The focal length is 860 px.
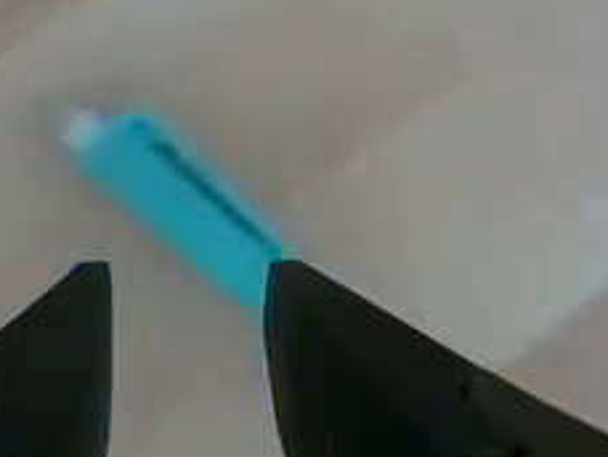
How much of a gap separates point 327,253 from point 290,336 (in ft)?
0.15

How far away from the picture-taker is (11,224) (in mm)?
126

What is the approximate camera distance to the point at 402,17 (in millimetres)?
137

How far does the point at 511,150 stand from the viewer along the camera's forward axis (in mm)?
147

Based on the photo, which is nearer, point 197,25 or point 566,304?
point 197,25

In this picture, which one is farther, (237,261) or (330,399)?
(237,261)

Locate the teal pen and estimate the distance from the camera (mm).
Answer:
[176,200], 125 mm

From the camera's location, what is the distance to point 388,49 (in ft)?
0.45

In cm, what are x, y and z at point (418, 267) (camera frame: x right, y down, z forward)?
(1.7, 0.6, 14.7)

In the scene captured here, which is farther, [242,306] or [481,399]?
[242,306]

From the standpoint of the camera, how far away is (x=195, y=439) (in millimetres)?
143

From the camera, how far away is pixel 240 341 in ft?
0.46

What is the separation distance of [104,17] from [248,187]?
0.03 meters

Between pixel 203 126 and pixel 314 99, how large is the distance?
0.02 meters

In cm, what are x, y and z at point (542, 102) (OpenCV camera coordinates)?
(3.7, -2.0, 14.7)

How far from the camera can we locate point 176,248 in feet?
0.44

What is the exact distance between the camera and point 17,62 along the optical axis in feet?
0.40
